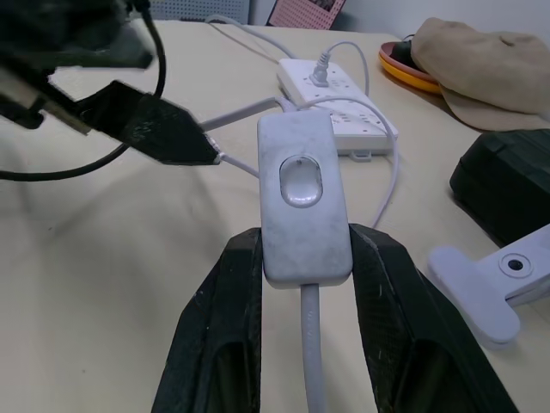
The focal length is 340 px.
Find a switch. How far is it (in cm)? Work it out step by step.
Pixel: (302, 203)
Endpoints: (296, 111), (309, 283)
Apparent size = √((309 - 296)² + (283 - 111)²) = 172 px
Physical size ≈ 5.2 cm
Depth = focal length × physical size / apparent size = 340 × 5.2 / 172 = 10.3 cm
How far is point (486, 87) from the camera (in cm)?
44.9
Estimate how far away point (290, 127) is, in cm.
10.2
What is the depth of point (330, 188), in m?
0.095
